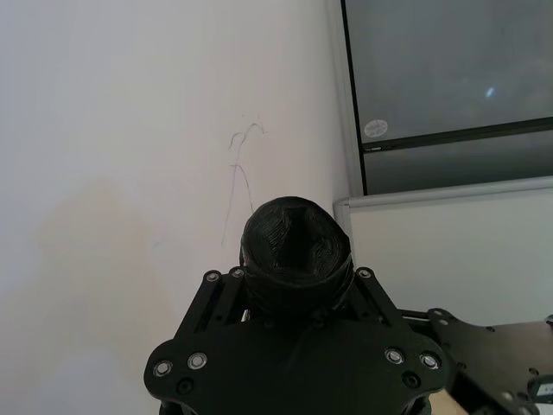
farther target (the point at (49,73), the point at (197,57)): the point at (197,57)
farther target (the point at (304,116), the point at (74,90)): the point at (304,116)
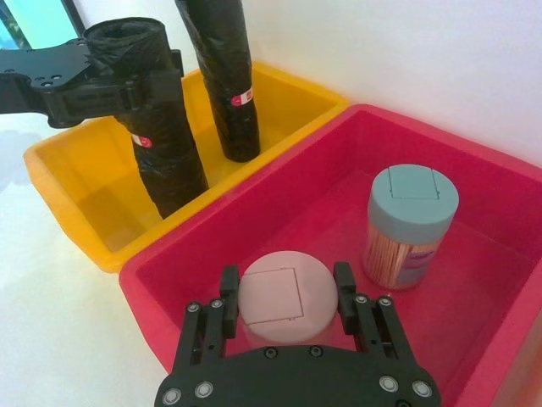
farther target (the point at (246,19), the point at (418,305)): the point at (246,19)
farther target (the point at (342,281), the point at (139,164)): the point at (139,164)
